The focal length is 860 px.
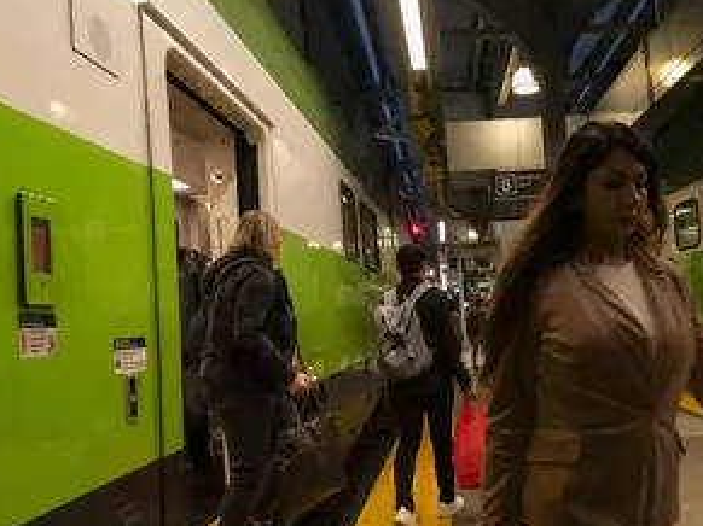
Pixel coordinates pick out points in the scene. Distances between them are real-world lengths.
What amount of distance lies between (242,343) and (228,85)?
3.64 feet

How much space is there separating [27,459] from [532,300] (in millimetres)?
1183

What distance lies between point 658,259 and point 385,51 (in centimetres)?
1008

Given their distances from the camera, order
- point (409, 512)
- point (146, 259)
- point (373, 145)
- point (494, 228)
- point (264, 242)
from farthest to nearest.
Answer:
point (494, 228) > point (373, 145) > point (409, 512) > point (264, 242) > point (146, 259)

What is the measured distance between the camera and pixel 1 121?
2.07m

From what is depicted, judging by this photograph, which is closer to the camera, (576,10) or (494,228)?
(576,10)

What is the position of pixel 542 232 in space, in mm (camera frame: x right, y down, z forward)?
(426, -68, 1870)

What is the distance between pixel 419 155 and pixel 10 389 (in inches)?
465

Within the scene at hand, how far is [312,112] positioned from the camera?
597 centimetres

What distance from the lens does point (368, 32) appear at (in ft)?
34.8

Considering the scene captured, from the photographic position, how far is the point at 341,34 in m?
10.0

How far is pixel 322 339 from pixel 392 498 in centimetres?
138

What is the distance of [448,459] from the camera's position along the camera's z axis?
16.8ft

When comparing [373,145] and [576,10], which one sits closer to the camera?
[576,10]

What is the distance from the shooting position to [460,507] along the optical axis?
5.23m

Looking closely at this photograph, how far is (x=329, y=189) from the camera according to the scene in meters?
6.36

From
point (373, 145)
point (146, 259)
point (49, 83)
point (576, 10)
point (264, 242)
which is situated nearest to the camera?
point (49, 83)

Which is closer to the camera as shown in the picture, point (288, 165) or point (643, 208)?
point (643, 208)

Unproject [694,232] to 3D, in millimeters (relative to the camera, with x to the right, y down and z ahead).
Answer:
(3880, -347, 9245)

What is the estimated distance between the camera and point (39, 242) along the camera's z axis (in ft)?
7.14

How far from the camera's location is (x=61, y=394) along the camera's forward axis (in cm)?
223

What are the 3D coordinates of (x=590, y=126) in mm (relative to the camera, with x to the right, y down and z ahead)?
(539, -309, 1880)

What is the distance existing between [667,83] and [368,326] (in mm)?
3998
